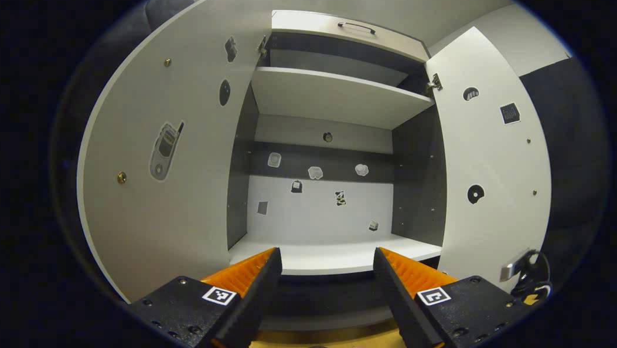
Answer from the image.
How much distance separates the camera from pixel x=336, y=258 (cm)? Just the number.
35.3
Between pixel x=404, y=233 and pixel x=346, y=254, what's closest to the camera?
pixel x=346, y=254
what's the real distance pixel x=336, y=258 to pixel x=404, y=233
Answer in cm. Just the number.
28.5
i need the depth for pixel x=394, y=272
Answer in cm. Just the number.
9.8
Tell me the distance from the camera to pixel x=261, y=84. Answer in cm. Just the number.
39.8
What's the as-the-crow-flies distance from pixel x=346, y=254 to pixel x=365, y=242 (cm)? Just the number.
13.1
What's the camera depth reading for pixel x=365, y=242 (cm)? Just the number.
48.3
What depth would a depth sensor at the camera report for pixel x=418, y=161 (cm)? Just the number.
46.1
